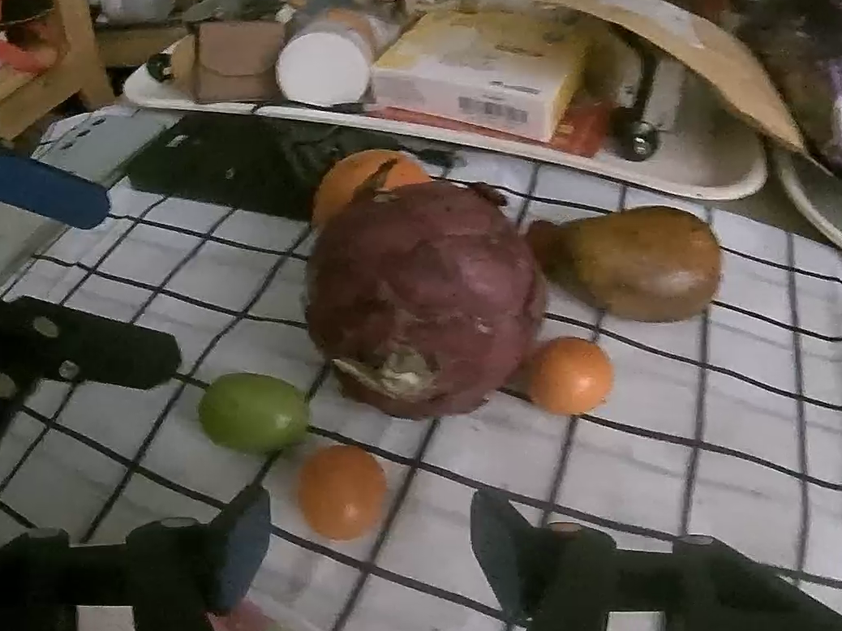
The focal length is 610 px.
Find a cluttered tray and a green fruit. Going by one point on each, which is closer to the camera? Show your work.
Cluttered tray: at (710, 160), depth ≈ 29.5 cm
Green fruit: at (246, 412), depth ≈ 19.6 cm
Compare the depths: 19.6 < 29.5
Closer: green fruit
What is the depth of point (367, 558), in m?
0.181
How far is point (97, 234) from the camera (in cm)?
29.8
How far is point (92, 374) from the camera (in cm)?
14.5
